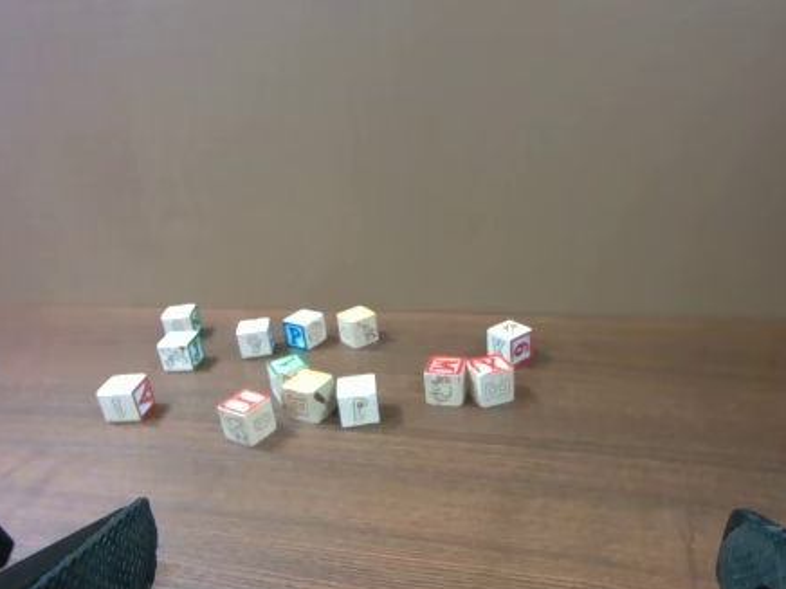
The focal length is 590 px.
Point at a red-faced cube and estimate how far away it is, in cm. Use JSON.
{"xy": [446, 370], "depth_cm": 47.1}
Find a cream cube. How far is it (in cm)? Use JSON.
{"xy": [125, 395], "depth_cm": 47.7}
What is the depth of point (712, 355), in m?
0.522
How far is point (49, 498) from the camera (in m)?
0.404
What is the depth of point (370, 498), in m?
0.383
